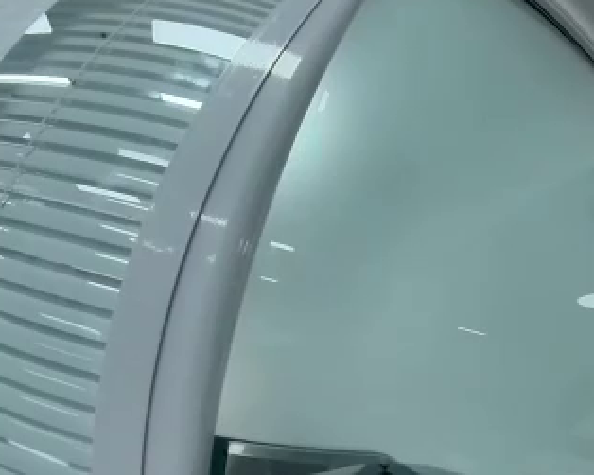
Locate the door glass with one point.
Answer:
[443, 245]

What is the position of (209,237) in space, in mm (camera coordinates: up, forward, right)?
(1, 183, -54)

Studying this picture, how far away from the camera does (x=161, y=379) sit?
149 millimetres

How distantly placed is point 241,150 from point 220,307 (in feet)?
0.35

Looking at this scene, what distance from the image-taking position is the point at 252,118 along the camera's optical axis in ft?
0.71

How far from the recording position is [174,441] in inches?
5.48

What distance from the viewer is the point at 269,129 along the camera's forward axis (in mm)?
221

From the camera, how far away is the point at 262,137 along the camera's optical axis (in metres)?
0.22

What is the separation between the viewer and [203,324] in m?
0.17

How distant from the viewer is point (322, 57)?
10.48 inches

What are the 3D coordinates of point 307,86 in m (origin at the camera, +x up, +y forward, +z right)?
(0.132, 0.251, 0.005)

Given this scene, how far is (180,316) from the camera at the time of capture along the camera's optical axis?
0.537 ft
